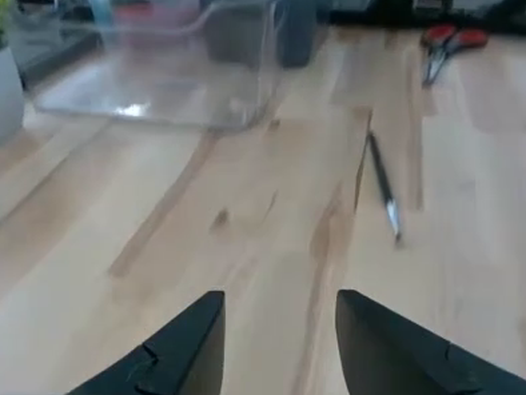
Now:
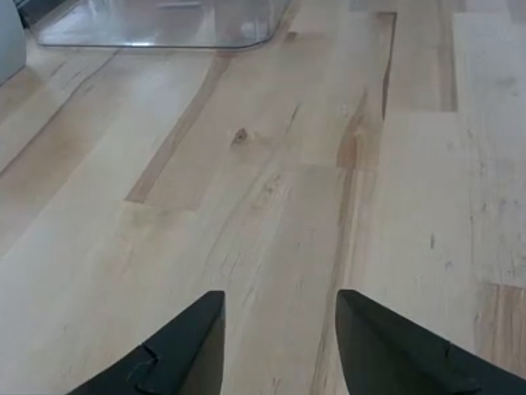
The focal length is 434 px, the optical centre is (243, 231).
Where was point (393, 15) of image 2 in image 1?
[368, 113]
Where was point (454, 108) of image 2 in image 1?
[420, 207]
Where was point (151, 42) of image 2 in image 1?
[145, 115]
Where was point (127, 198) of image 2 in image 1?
[109, 270]
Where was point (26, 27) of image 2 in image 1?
[25, 90]
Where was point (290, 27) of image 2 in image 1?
[274, 115]
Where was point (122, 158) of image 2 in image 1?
[107, 229]
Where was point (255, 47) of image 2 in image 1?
[242, 130]
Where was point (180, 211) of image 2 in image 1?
[159, 289]
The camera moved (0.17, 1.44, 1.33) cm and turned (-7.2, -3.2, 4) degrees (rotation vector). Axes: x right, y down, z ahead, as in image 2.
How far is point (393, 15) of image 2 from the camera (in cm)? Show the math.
Same point in image 1: (368, 113)
Lens distortion: small
Without the rotation = (368, 113) rotated by (7.2, 3.2, -4) degrees = (390, 39)
Disparity in y = 39 - 15 = 24 px
Pixels from centre = 39 - 231 = -192 px
Depth = (focal length × move down - pixels from centre × move ahead) / disparity = (434 × 1.44 - (-192) × 1.33) / 24 = (624.96 - (-255.36)) / 24 = 880.32 / 24 = 36.7 cm
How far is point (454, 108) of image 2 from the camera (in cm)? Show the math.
Same point in image 1: (420, 207)
Lens distortion: small
Without the rotation = (420, 207) rotated by (7.2, 3.2, -4) degrees = (448, 137)
Disparity in y = 137 - 108 = 29 px
Pixels from centre = 137 - 231 = -94 px
Depth = (focal length × move down - pixels from centre × move ahead) / disparity = (434 × 1.44 - (-94) × 1.33) / 29 = (624.96 - (-125.02)) / 29 = 749.98 / 29 = 25.9 cm
